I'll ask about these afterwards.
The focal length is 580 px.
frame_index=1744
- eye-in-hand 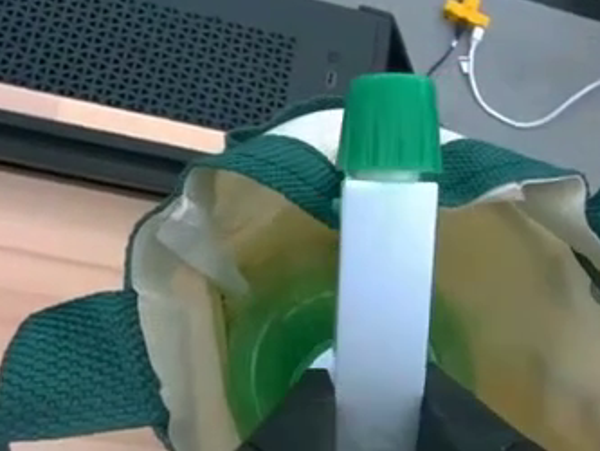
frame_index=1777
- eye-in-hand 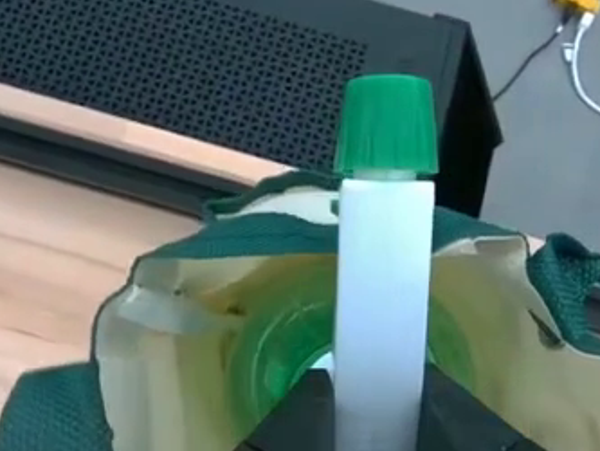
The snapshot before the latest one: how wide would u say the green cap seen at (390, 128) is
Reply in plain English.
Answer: The breadth of the green cap seen at (390, 128) is about 0.6in.
